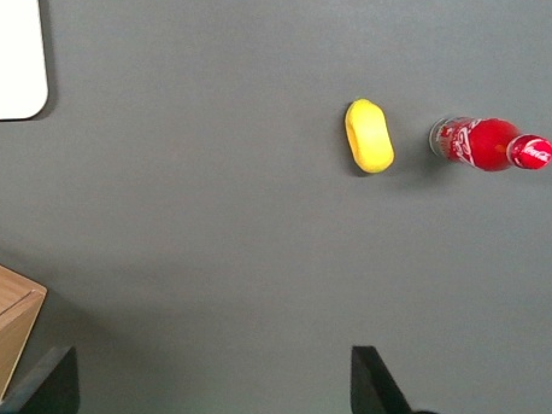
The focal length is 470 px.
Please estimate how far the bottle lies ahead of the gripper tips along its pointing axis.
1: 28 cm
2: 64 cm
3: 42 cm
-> 1
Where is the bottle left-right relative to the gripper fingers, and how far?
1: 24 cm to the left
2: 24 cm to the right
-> 2
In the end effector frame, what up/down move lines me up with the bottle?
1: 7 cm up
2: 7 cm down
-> 1
